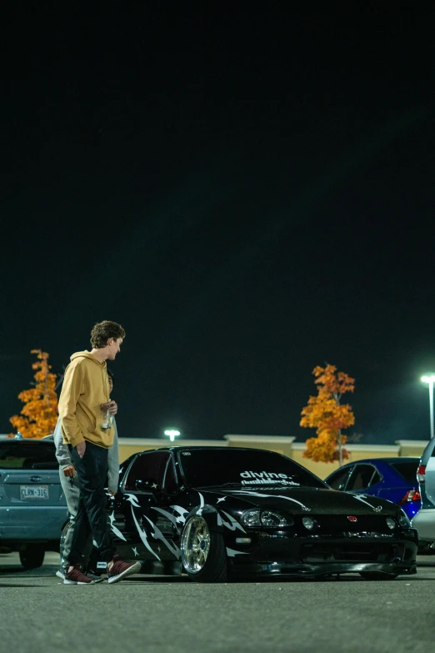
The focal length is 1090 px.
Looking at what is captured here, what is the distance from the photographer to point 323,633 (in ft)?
17.2

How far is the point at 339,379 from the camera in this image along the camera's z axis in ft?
160

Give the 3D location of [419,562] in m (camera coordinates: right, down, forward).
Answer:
(2.43, 2.84, 13.16)

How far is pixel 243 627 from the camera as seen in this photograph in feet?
17.9

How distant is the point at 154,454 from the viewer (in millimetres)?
10766

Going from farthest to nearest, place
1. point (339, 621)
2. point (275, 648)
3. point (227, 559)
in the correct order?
point (227, 559) → point (339, 621) → point (275, 648)

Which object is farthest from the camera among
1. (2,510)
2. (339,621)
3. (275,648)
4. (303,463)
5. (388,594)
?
(303,463)

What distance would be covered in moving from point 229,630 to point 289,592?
6.99 ft

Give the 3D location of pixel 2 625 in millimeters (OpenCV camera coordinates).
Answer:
(-1125, 1558, 5715)

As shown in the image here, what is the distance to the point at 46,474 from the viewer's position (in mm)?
11695

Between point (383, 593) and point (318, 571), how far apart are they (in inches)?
56.0

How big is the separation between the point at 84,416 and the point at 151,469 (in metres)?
2.08

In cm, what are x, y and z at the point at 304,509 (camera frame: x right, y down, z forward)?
(71, 149, 892)

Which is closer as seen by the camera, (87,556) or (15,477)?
(87,556)

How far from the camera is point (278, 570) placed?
8633 millimetres

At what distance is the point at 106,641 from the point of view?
5.02m

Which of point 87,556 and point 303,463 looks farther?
point 303,463

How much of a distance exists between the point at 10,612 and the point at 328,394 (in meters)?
42.3

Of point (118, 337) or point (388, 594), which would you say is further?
point (118, 337)

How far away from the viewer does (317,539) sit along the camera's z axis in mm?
8719

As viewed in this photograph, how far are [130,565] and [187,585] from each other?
18.3 inches

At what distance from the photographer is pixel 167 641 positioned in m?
5.00

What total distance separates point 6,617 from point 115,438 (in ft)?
10.1
